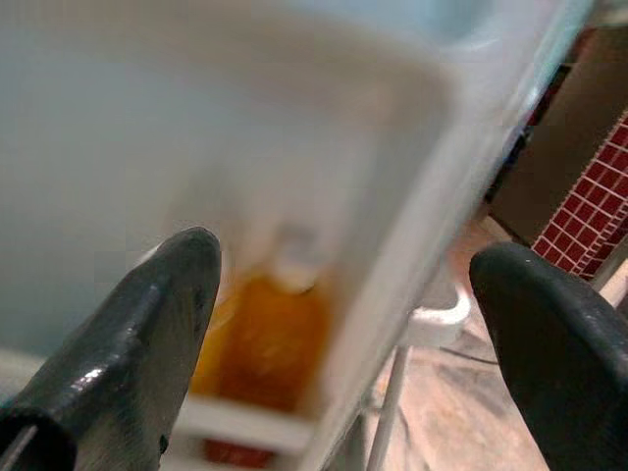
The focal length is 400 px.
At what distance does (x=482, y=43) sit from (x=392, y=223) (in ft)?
0.30

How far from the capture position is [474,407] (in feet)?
2.94

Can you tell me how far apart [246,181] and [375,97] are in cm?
8.1

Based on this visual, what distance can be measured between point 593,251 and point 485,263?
3.924 ft

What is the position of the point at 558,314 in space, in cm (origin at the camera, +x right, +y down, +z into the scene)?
(4.3, 1.5, 6.8)

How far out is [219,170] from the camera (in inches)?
8.44

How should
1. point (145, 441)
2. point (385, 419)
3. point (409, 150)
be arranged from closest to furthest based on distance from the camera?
point (145, 441), point (409, 150), point (385, 419)

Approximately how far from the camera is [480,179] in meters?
0.17

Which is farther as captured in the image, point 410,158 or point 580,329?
point 410,158

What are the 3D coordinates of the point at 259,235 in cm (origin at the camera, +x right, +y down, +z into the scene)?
(-3.1, 0.3, 22.9)

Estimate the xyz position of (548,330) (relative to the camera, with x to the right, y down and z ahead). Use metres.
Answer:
(0.042, 0.018, 0.070)

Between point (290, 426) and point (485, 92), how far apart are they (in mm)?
197

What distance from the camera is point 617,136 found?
1.09 meters

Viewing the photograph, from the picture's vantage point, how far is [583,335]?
6.3cm

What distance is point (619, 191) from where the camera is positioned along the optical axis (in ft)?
3.37

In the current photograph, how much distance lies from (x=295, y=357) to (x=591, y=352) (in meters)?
0.18

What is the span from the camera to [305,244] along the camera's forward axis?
0.23 m

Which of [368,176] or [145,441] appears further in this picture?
[368,176]

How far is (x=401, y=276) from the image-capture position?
0.20m

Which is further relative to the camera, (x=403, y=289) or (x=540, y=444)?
(x=403, y=289)

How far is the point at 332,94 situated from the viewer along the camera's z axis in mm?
188

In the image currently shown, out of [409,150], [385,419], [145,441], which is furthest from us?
[385,419]

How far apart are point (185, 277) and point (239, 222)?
15.2cm
